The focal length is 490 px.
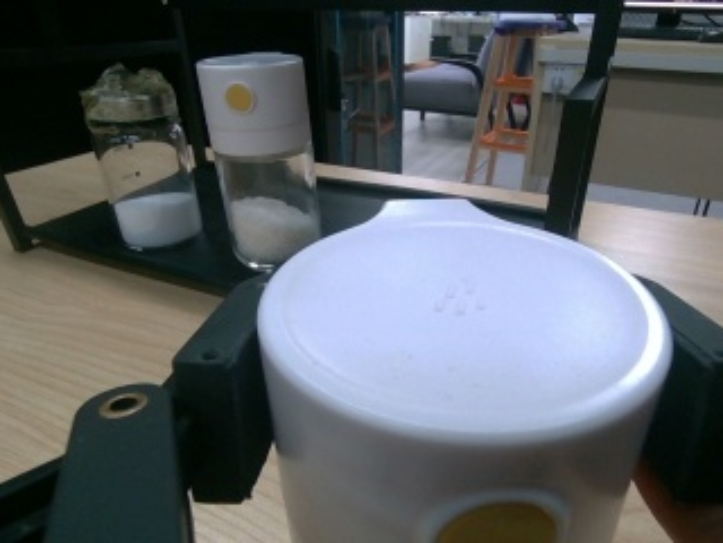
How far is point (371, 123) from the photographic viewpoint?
2150mm

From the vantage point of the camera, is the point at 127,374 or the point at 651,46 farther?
the point at 651,46

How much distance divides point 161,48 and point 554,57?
4.200 feet

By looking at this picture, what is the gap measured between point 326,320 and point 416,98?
133.18 inches

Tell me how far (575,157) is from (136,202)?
290 millimetres

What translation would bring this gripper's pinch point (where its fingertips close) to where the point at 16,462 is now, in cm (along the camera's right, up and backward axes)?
(-16.0, -7.3, -10.4)

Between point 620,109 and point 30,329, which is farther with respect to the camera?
point 620,109

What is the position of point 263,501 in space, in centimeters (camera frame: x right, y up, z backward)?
(-3.7, -8.8, -19.2)

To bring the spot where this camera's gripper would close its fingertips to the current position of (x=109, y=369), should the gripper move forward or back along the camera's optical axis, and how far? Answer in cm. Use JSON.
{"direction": "forward", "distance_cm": 15.5}

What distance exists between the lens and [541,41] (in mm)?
1422

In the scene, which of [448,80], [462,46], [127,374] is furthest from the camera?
[462,46]

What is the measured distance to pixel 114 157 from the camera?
33.5 cm

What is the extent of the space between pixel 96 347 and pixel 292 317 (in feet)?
0.858

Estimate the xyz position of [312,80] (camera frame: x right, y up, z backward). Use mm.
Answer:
(-141, 566, -1469)

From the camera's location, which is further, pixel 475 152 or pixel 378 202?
pixel 475 152

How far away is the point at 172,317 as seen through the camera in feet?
1.005

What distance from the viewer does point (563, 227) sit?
0.193 meters

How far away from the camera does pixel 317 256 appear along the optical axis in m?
0.077

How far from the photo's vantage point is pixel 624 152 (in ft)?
4.688

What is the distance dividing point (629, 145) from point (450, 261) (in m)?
1.604

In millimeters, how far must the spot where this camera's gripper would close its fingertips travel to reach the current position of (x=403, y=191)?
341

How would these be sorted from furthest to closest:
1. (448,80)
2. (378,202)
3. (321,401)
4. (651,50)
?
(448,80) > (651,50) > (378,202) > (321,401)

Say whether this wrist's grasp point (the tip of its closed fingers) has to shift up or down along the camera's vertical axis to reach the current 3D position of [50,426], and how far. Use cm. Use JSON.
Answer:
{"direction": "down", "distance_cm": 6.3}

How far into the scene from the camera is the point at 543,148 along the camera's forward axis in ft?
5.028

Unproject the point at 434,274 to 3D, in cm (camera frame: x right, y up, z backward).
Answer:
(1.1, -0.1, -7.1)

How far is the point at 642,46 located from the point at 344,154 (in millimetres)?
991

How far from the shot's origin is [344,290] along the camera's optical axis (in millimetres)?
69
